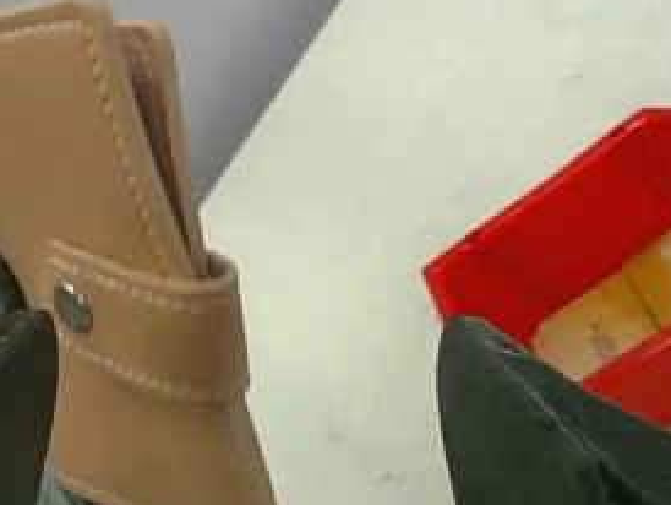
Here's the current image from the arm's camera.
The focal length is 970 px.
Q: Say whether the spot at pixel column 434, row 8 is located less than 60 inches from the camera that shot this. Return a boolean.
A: true
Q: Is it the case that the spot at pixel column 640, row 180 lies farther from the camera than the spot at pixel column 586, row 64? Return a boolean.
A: false
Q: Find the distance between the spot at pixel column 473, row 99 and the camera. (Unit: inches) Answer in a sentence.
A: The camera sees the spot at pixel column 473, row 99 at a depth of 26.5 inches.
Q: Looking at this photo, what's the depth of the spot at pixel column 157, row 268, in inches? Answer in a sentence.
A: The spot at pixel column 157, row 268 is at a depth of 6.0 inches.
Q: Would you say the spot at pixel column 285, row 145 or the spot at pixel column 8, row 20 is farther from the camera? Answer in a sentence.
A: Measured from the camera, the farther of the spot at pixel column 285, row 145 and the spot at pixel column 8, row 20 is the spot at pixel column 285, row 145.
